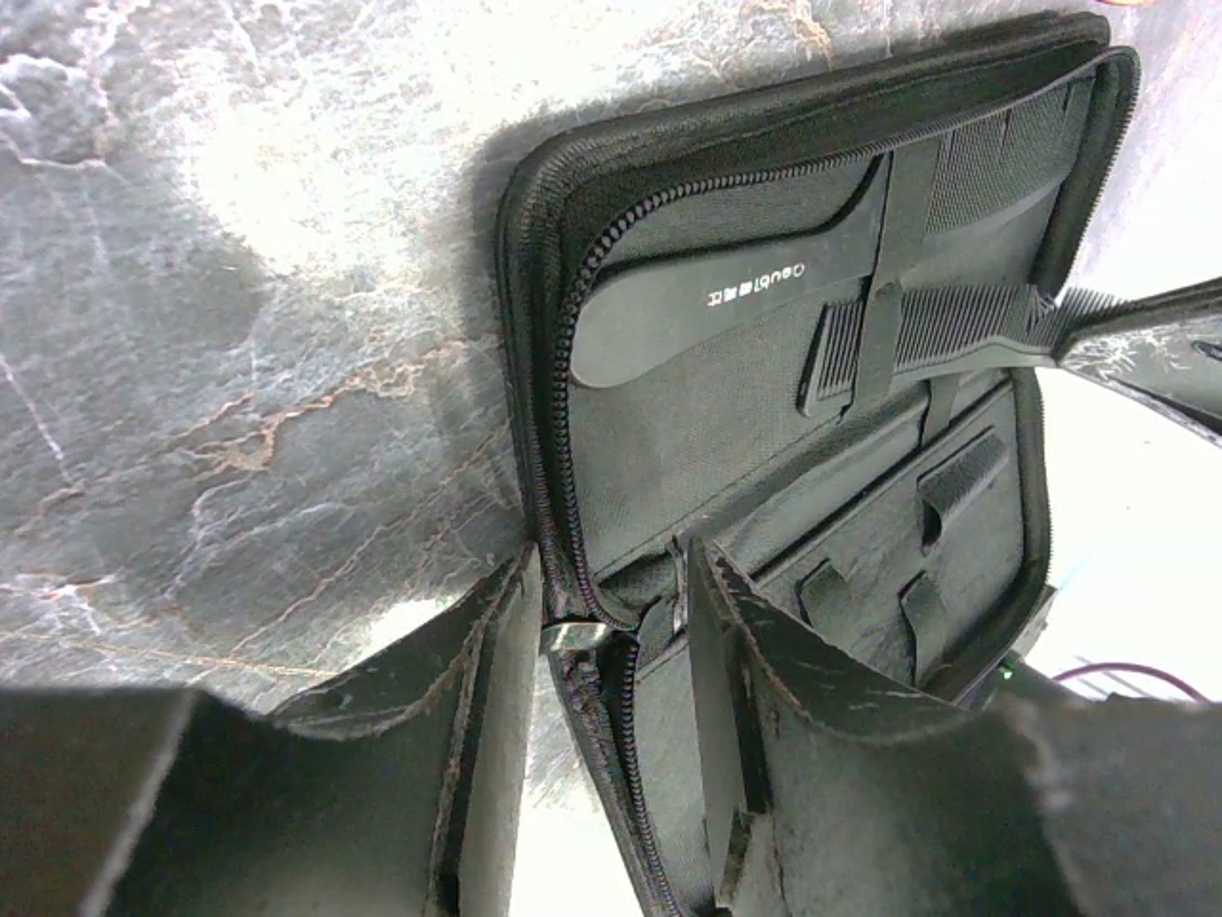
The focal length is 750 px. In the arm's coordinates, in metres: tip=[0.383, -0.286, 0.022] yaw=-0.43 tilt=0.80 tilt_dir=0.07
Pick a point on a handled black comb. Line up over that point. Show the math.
Handled black comb: at (745, 306)
Spot straight below the gripper: (600, 545)
Offset right in the picture ≈ 0.035 m
Offset up in the picture ≈ 0.043 m
Picture right, in the arm's axes = (cos(yaw), sin(yaw)) = (cos(-0.43), sin(-0.43)) = (0.909, -0.417)
Picture up, in the arm's axes = (-sin(yaw), cos(yaw)) = (0.417, 0.909)
Move = offset right × picture right + offset up × picture up = 0.035 × (0.909, -0.417) + 0.043 × (0.417, 0.909) = (0.050, 0.024) m
Target = tip + move = (0.383, -0.286) + (0.050, 0.024) = (0.433, -0.262) m
Length of the move = √(0.050² + 0.024²) = 0.055 m
Lined up to begin with (within 0.02 m)? 0.055 ≥ 0.02, so no
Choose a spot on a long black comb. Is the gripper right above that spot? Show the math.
Long black comb: at (955, 325)
Spot straight below the gripper: (600, 545)
Offset right in the picture ≈ 0.130 m
Offset up in the picture ≈ 0.016 m
Picture right, in the arm's axes = (cos(yaw), sin(yaw)) = (cos(-0.43), sin(-0.43)) = (0.909, -0.417)
Picture up, in the arm's axes = (-sin(yaw), cos(yaw)) = (0.417, 0.909)
Move = offset right × picture right + offset up × picture up = 0.130 × (0.909, -0.417) + 0.016 × (0.417, 0.909) = (0.125, -0.040) m
Target = tip + move = (0.383, -0.286) + (0.125, -0.040) = (0.508, -0.326) m
Length of the move = √(0.125² + (-0.040)²) = 0.131 m
Lined up (within 0.02 m)? 0.131 ≥ 0.02, so no
